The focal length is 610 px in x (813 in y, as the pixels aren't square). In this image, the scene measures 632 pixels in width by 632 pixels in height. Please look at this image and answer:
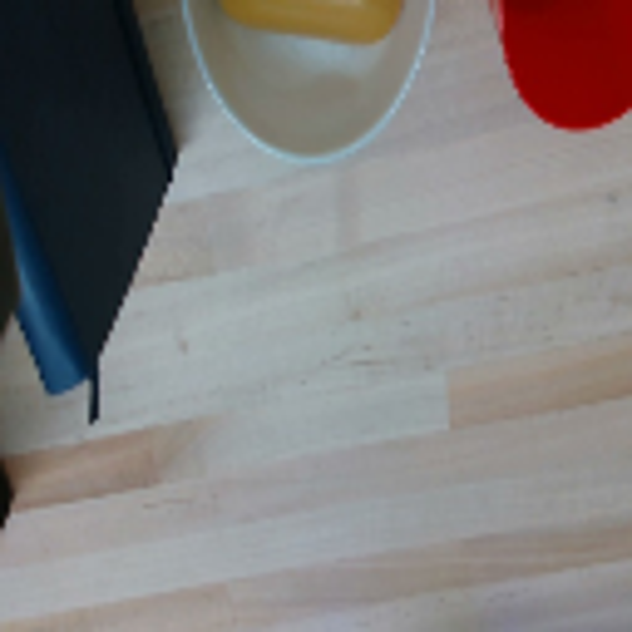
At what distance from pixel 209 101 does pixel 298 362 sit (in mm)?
131

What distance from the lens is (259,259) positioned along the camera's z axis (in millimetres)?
357

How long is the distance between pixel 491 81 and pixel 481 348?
4.85 inches

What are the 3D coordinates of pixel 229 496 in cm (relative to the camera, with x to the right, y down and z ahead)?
(-6.0, 9.4, 42.3)

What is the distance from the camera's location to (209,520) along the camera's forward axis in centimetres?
43.0

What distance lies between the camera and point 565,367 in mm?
386

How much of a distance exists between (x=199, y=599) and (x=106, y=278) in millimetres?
293

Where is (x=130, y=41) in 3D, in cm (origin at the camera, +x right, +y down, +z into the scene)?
(-8.8, -9.7, 29.1)

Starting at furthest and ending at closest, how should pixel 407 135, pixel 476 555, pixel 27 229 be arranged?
pixel 476 555, pixel 407 135, pixel 27 229

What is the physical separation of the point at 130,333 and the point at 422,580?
248mm

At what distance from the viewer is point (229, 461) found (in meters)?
0.412

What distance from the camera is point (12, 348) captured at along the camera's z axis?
0.377 m

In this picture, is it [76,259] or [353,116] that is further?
[353,116]

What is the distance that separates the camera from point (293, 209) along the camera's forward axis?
0.346 metres

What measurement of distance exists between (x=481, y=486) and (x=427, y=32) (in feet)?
0.786

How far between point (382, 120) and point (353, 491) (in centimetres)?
20.5

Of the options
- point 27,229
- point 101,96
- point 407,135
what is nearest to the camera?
point 27,229

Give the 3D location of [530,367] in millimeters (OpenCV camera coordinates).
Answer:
(135, 25, 386)

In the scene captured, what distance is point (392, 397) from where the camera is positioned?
394 millimetres

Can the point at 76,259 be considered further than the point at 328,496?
No

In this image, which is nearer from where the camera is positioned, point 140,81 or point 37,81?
point 37,81

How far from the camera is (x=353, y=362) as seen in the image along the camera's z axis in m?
0.385

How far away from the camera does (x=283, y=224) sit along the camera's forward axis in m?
0.349
